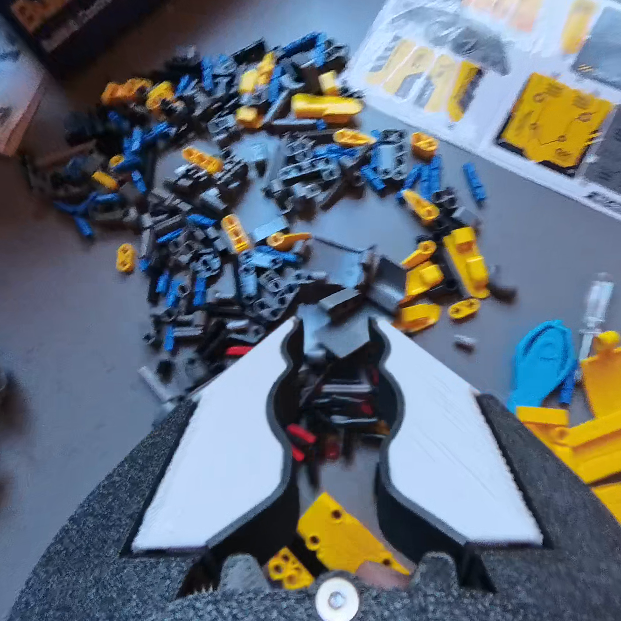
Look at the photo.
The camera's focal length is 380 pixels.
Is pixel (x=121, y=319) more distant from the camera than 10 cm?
yes

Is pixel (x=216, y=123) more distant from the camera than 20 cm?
yes

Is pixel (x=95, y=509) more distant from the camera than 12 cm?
no

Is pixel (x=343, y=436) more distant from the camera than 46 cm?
no

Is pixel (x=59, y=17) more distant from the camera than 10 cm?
yes

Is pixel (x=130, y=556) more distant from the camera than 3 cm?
yes

